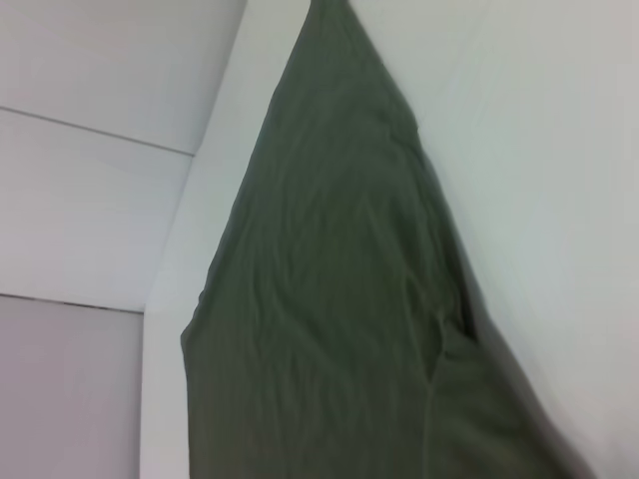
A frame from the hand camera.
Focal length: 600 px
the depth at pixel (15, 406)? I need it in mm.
1019 mm.
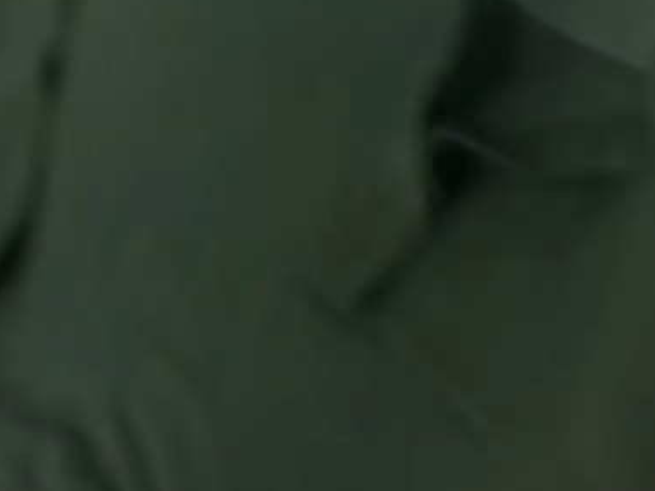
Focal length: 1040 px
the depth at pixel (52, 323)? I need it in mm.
437 mm.
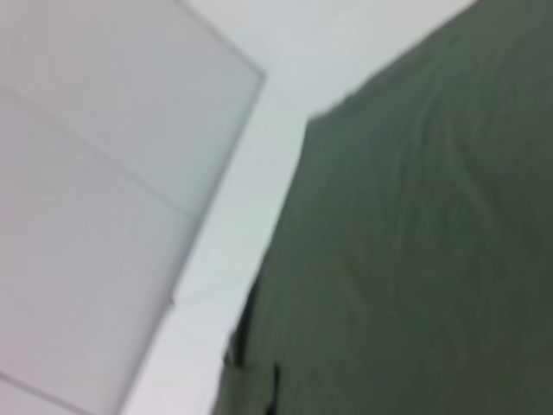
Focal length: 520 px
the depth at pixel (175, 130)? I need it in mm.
1074 mm.
